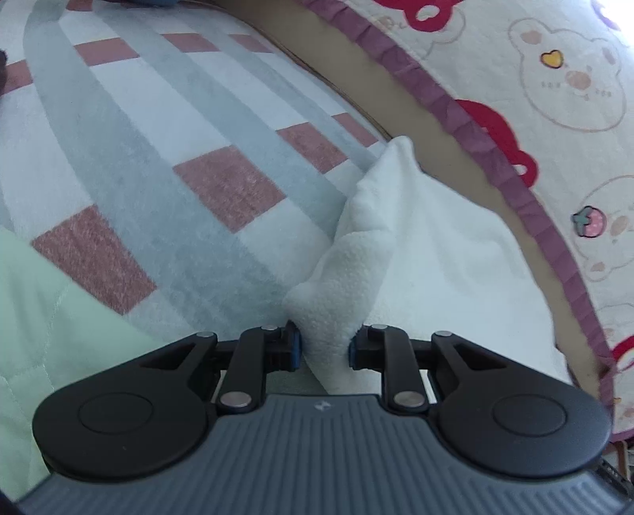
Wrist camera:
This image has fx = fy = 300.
Query: How far into the scene is the surface at (498, 84), counting from the camera? Tell me briefly.
Result: Close to 14.0 inches.
Query: If you measured straight from the surface at (463, 62) to the checked blanket at (167, 166) with a ruler, what would you get? Answer in a sentence.
Result: My estimate is 17.5 inches.
Query: camera to the purple frill at (485, 157) distance pls
Tell me briefly.
Result: About 16.6 inches from the camera.
Query: Estimate depth: the surface at (161, 271). Answer in a sentence.
Result: I'd estimate 5.9 inches.
Query: Please tell me the depth of the checked blanket at (167, 166) as seen from the camera. Tell me briefly.
Result: Roughly 7.5 inches from the viewpoint.
